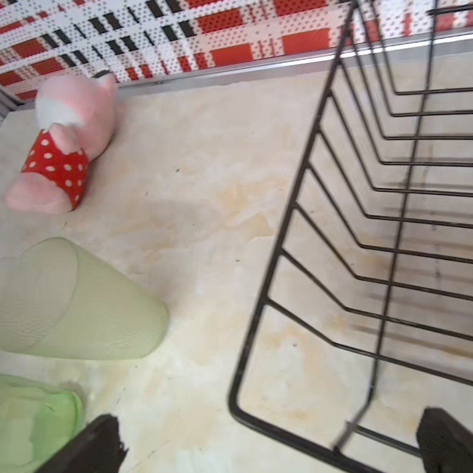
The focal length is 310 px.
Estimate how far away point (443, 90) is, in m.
0.299
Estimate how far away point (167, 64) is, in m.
0.505
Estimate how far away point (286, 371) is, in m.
0.252
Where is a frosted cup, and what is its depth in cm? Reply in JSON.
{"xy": [71, 308], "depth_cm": 20.2}
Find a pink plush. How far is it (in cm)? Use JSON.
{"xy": [74, 100], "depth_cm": 38.3}
